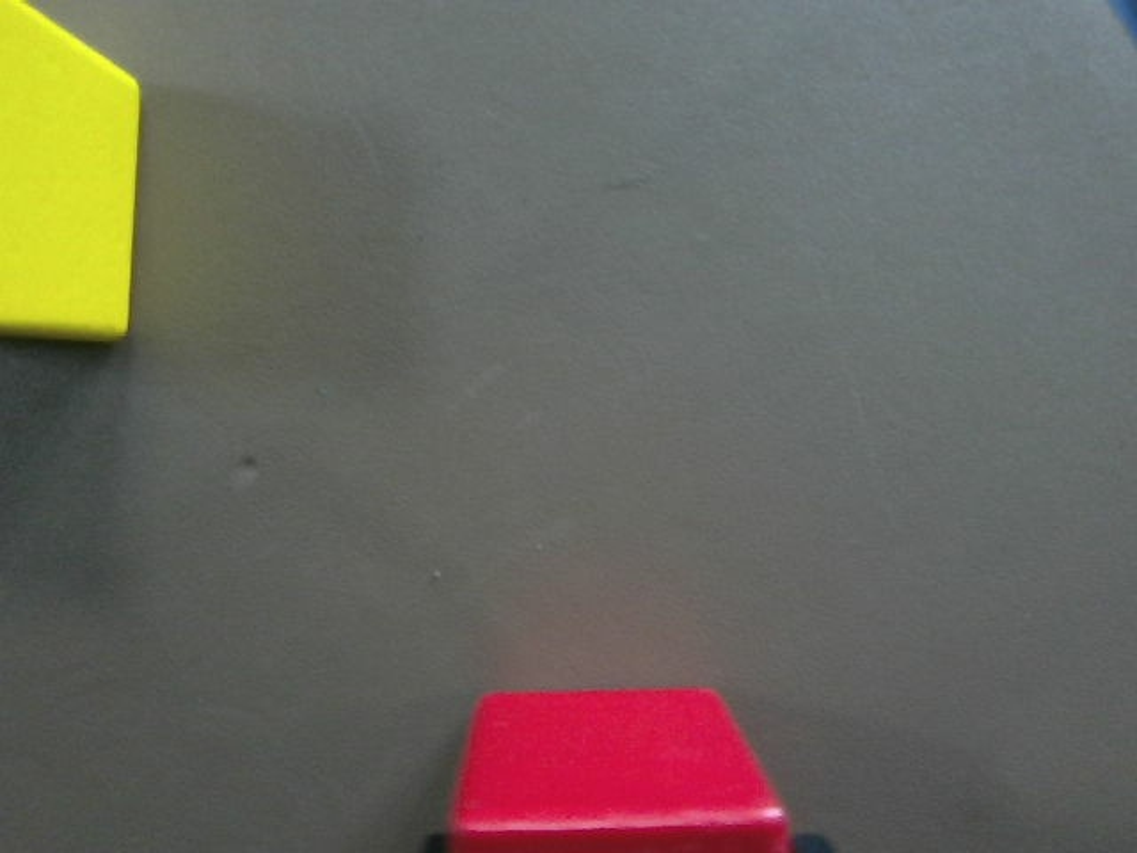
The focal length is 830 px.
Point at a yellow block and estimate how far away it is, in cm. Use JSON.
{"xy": [68, 105], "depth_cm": 13.3}
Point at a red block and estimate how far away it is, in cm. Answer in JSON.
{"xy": [594, 772], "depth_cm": 13.4}
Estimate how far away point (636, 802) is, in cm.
12.4
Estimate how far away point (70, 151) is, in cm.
13.5
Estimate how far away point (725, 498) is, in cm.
16.6
